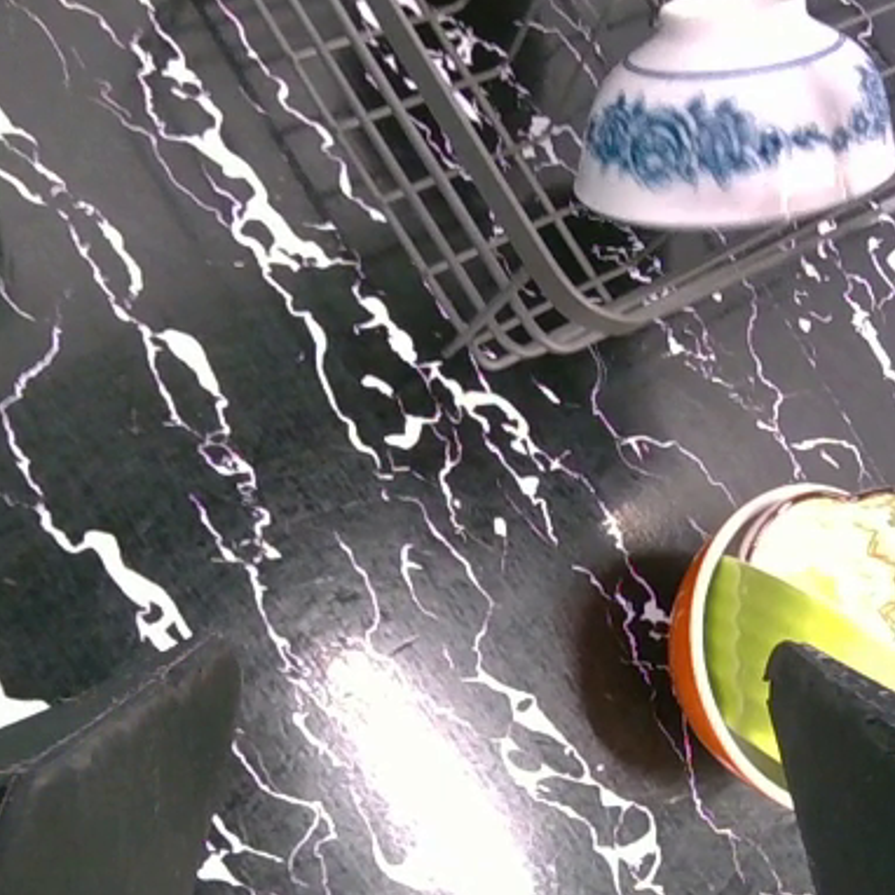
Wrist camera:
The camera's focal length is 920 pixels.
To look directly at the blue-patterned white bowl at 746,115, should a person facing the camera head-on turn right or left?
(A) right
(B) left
B
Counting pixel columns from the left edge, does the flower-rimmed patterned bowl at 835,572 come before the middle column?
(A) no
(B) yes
A
